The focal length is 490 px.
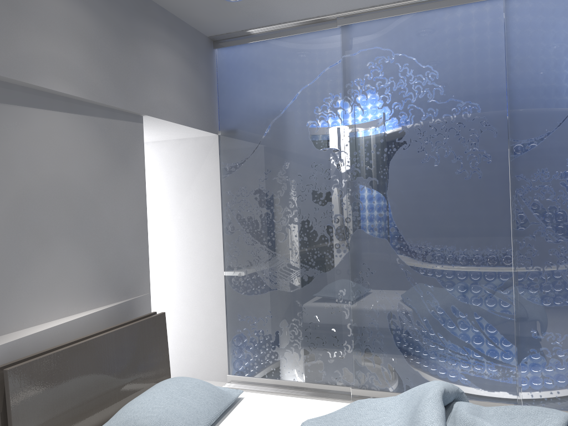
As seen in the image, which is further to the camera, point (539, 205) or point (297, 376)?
point (297, 376)

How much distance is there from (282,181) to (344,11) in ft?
4.19

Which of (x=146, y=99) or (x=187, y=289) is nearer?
(x=146, y=99)

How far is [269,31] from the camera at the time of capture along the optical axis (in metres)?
3.74

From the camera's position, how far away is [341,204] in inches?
141

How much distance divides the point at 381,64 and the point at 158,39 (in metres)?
1.51

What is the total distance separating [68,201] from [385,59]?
7.39ft

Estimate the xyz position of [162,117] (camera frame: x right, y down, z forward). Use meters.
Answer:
(-0.79, -0.62, 3.20)

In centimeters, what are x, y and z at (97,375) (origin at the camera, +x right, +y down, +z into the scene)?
(-87, 76, 231)

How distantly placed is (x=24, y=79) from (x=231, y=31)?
1898mm

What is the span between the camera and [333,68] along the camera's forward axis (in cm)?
357

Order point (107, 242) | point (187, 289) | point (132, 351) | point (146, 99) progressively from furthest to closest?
point (187, 289) > point (146, 99) > point (107, 242) > point (132, 351)

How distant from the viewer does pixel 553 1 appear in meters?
3.01

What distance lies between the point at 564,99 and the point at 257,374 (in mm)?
2869

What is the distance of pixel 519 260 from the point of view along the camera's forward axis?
3.11 metres

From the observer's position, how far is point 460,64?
3.23m

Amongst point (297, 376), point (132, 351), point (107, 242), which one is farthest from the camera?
point (297, 376)

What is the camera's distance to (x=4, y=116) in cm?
215

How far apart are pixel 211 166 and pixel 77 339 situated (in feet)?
6.47

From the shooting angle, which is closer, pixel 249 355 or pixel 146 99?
pixel 146 99

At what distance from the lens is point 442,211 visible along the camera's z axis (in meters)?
3.30

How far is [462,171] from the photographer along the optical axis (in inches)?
128

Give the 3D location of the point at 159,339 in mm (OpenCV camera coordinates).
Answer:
(-700, 712, 2763)
